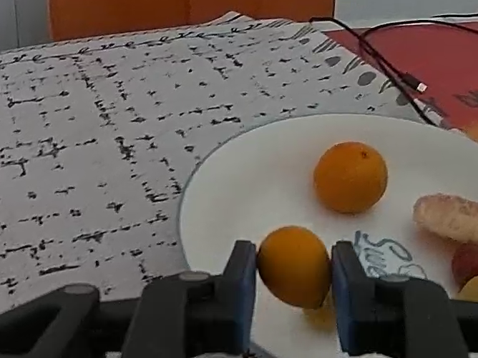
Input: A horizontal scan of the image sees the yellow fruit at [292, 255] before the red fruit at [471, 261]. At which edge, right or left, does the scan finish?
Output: right
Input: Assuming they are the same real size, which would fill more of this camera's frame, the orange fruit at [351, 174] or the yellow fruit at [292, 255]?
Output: the yellow fruit
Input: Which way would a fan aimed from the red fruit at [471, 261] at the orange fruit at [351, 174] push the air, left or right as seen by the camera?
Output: left
